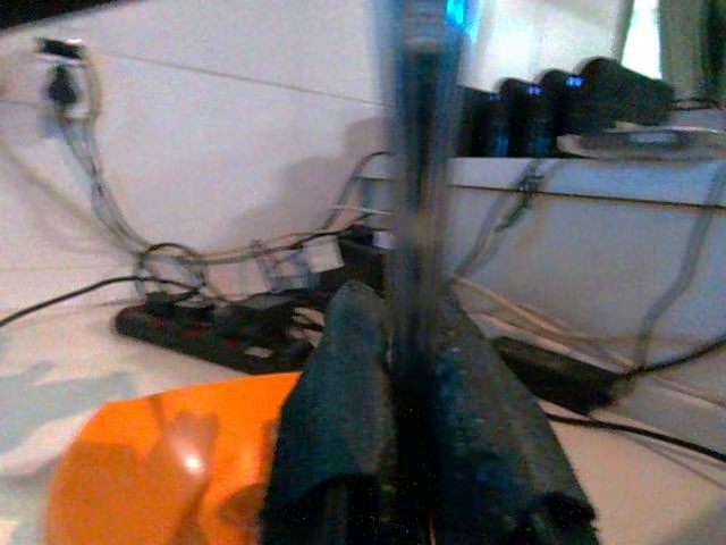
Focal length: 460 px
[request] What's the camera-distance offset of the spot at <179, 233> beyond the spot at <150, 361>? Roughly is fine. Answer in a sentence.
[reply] The depth of the spot at <179, 233> exceeds that of the spot at <150, 361> by 17 cm.
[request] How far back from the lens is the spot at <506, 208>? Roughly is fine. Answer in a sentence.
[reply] Looking through the camera, the spot at <506, 208> is about 53 cm away.
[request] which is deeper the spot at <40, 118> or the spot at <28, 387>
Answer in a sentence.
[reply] Between the spot at <28, 387> and the spot at <40, 118>, the one that lies farther from the camera is the spot at <40, 118>.
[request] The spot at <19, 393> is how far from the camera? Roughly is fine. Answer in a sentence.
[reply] From where the picture was taken, the spot at <19, 393> is about 40 cm away.
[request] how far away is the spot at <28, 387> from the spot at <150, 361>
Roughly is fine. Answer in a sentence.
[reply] Measured in 3D, the distance from the spot at <150, 361> to the spot at <28, 387> is 10 cm.
